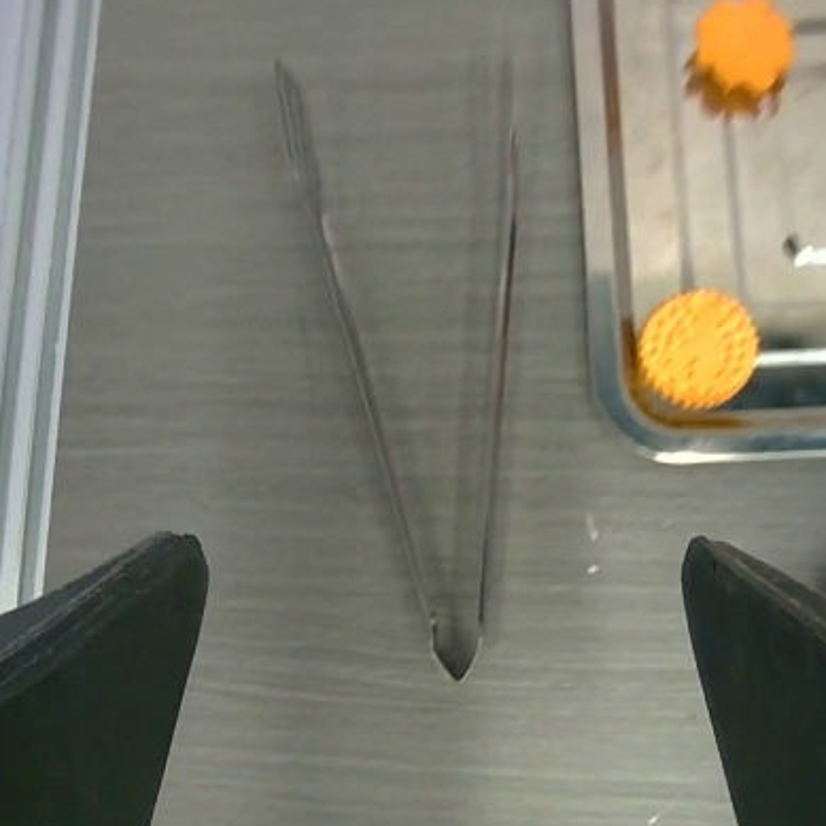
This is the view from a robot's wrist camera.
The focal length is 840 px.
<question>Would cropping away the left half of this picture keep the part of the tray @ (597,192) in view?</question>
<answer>yes</answer>
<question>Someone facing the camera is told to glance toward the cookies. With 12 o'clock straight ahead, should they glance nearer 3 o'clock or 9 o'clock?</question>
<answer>9 o'clock</answer>
